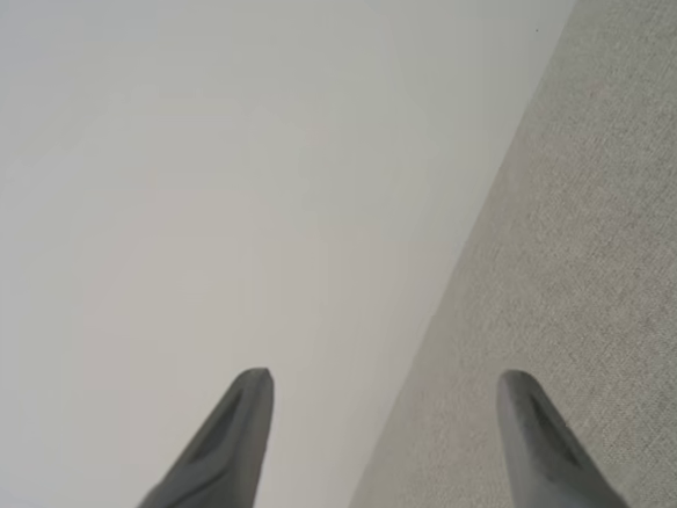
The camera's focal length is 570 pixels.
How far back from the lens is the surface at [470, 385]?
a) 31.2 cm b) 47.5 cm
a)
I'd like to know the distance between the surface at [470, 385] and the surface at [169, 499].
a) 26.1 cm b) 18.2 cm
a)
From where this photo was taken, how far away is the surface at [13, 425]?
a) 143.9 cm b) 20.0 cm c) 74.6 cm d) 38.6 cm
c)
